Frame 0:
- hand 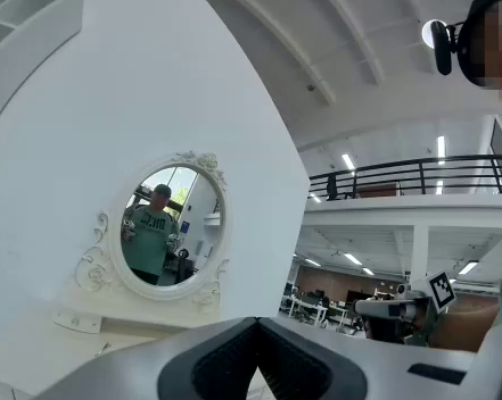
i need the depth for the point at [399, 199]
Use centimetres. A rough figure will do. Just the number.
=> 221
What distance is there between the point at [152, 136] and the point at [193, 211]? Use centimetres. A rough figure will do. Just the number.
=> 38
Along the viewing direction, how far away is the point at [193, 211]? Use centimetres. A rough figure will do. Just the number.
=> 80
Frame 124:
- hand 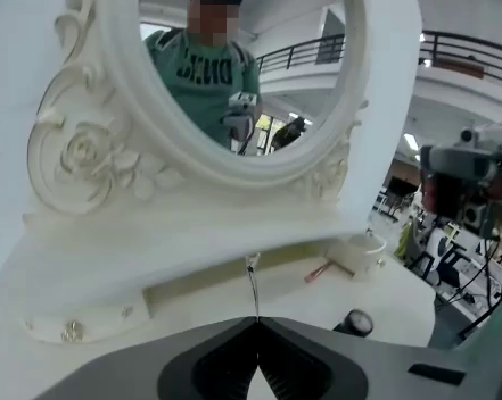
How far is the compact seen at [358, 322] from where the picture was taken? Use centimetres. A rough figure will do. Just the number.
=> 19
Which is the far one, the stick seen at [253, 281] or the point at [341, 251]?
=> point at [341, 251]
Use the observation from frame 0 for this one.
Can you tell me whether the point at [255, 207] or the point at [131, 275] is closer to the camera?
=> point at [131, 275]
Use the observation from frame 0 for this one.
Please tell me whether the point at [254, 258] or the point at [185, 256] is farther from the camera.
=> point at [254, 258]
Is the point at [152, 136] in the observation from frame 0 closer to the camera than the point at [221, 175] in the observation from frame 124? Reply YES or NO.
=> NO
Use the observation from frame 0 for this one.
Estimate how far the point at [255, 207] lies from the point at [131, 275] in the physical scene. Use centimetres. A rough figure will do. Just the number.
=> 71
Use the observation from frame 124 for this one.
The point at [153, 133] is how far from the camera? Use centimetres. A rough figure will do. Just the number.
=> 20
